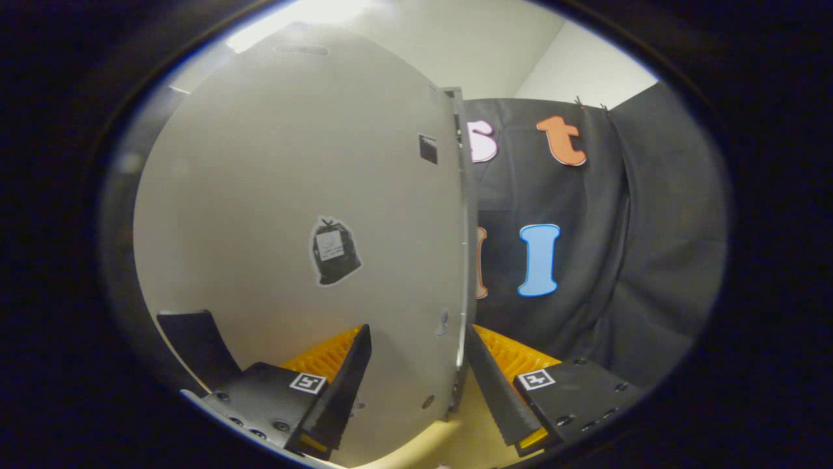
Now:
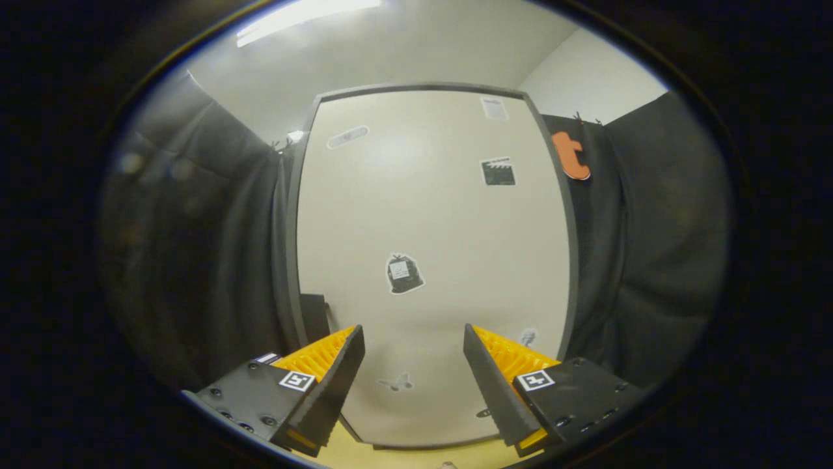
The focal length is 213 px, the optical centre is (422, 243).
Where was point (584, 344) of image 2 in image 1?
[568, 343]
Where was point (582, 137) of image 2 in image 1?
[580, 122]
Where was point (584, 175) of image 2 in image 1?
[577, 161]
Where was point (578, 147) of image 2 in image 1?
[573, 132]
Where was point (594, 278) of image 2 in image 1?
[582, 271]
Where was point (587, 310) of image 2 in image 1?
[573, 304]
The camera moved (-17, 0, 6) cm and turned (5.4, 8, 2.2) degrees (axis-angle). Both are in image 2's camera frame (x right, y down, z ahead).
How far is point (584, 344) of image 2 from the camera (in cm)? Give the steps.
Same point in image 1: (568, 343)
Lens distortion: too large to triangulate
Depth by eye ≈ 64.8 cm
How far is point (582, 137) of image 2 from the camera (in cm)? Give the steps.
Same point in image 1: (580, 122)
Lens distortion: too large to triangulate
Depth by eye ≈ 62.7 cm
